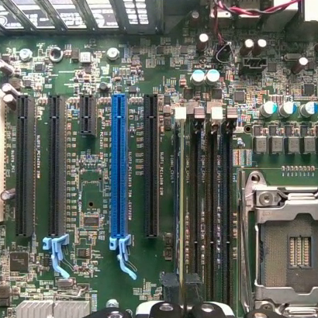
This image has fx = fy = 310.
Question: Please tell me the depth of the processor socket near <302, 247> as seen from the camera. (Unit: centimetres) Tell me briefly.
Answer: Looks like 19.2 cm.

Question: Measure how far point <195, 140> and the processor socket near <302, 247> are from each other. (Unit: centimetres) Tell me briefly.
Answer: Looks like 9.7 cm.

Question: how far is point <228, 170> from point <129, 106> in real life
(Unit: centimetres) Tell me briefly.
Answer: About 7.7 cm apart.

Question: From the camera, how far is point <53, 303>, in centimetres? Tell me briefly.
Answer: I'd estimate 19.3 cm.

Question: i need the depth for point <310, 89>
(Unit: centimetres) Tell me briefly.
Answer: It's roughly 20.0 cm from the lens.

Question: Less than 10 cm between the lens and point <185, 67>? True or false?
Answer: false

